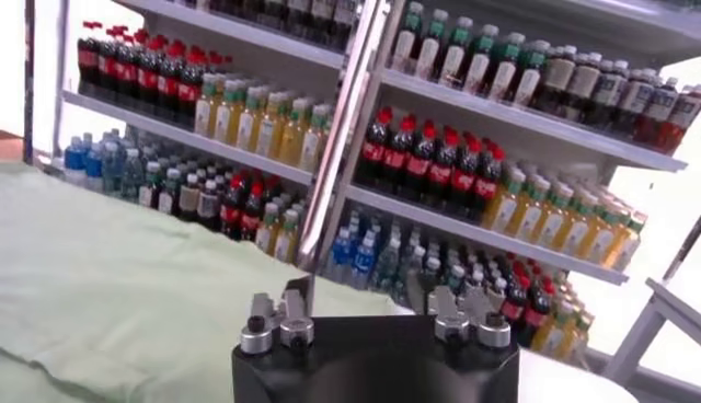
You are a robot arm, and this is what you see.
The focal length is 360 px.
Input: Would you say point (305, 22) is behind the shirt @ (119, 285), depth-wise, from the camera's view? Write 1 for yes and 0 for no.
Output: 1
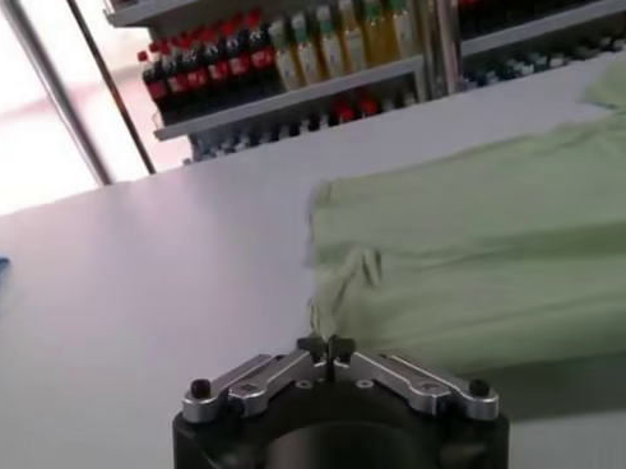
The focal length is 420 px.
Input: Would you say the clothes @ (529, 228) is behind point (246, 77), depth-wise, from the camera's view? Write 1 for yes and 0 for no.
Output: 0
